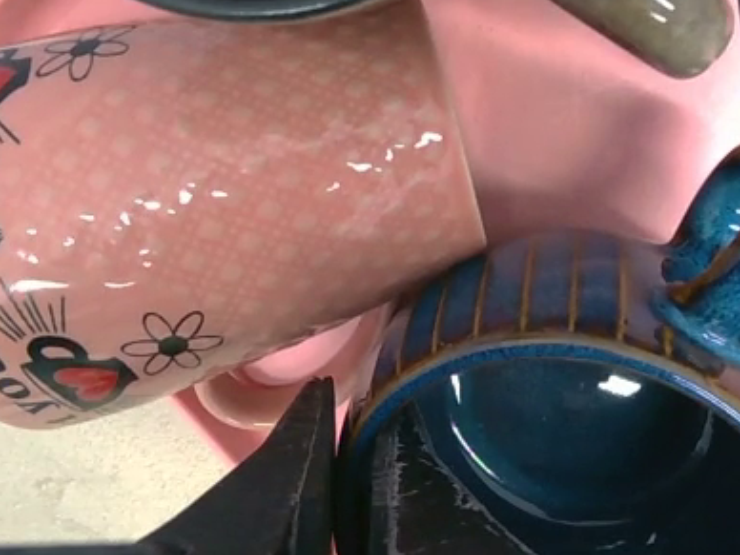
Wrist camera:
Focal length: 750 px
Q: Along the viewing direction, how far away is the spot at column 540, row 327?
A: approx. 102 mm
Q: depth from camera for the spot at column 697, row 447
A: approx. 126 mm
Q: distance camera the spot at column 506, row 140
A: approx. 159 mm
